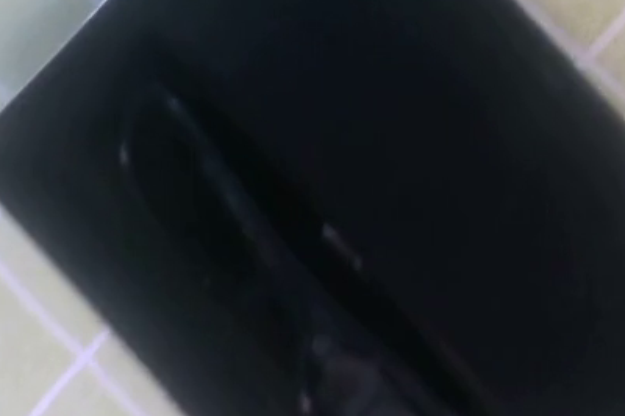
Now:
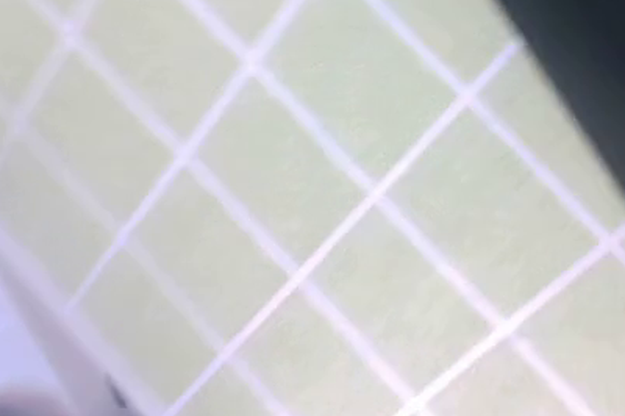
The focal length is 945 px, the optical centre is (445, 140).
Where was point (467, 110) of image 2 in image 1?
[85, 366]
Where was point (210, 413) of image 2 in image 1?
out of view
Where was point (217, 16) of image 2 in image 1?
out of view
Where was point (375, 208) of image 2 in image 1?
out of view
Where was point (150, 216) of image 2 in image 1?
out of view
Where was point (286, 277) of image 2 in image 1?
out of view
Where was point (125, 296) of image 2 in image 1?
out of view
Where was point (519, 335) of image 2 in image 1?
out of view
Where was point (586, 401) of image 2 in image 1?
out of view
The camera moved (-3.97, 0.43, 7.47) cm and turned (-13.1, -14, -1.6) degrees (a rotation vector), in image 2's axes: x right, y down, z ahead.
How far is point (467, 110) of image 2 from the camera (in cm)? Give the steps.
In image 1: (85, 366)
Lens distortion: small
Corrected for the turn = (85, 366) rotated by (13.1, 14, 1.6) degrees = (335, 132)
Shift in x = 335 − 467 = -132 px
Pixels from centre = 335 − 445 = -110 px
Depth = (focal length × move right − pixels from centre × move ahead) / shift = (945 × (-3.97) − (-110) × 7.47) / (-132) = (-3751.65 − (-821.7)) / (-132) = -2929.95 / (-132) = 22.2 cm
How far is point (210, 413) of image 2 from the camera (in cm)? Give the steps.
In image 1: out of view, so can't triangulate
Depth ≈ 30.5 cm
